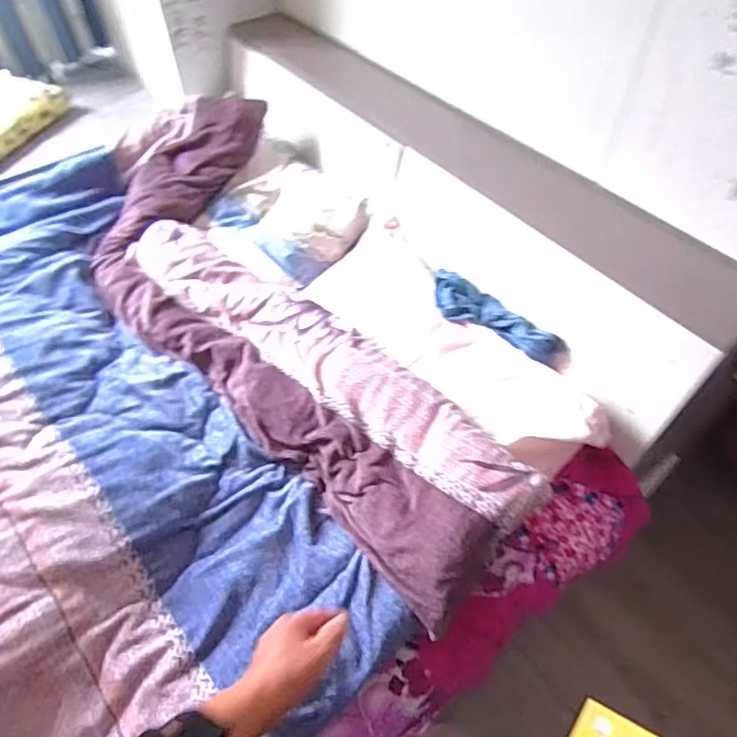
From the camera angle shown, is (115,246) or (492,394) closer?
(492,394)

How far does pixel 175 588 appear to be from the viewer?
88.9cm

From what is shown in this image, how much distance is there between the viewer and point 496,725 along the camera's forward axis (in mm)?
1208

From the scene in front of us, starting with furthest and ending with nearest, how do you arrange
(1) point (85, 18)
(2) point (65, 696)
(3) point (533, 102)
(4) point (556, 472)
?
(1) point (85, 18), (3) point (533, 102), (4) point (556, 472), (2) point (65, 696)

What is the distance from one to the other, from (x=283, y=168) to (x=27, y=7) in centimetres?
98.2

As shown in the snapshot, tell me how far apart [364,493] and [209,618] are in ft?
0.988

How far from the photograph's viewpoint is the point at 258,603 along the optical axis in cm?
87.3

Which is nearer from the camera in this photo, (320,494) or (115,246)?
(320,494)

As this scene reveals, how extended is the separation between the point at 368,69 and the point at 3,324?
1016 millimetres

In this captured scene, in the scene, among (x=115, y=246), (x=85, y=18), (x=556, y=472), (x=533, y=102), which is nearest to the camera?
(x=556, y=472)

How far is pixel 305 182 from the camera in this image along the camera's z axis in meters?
1.407

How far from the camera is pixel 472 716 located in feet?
3.969

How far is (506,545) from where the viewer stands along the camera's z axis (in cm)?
96.5

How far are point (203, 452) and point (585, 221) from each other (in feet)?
2.623

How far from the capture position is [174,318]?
1.204m

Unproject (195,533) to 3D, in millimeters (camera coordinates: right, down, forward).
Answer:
(-289, 274, 939)

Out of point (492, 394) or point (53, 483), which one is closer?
point (53, 483)

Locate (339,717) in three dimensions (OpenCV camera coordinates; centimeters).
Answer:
(-4.1, 50.5, 81.6)

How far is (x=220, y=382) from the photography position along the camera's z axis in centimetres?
114.5

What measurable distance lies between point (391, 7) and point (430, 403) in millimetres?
962

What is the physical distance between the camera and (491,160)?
1.121 m

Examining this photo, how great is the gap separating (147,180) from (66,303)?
380mm

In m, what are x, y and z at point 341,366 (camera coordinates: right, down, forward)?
(-0.048, -0.004, 1.020)
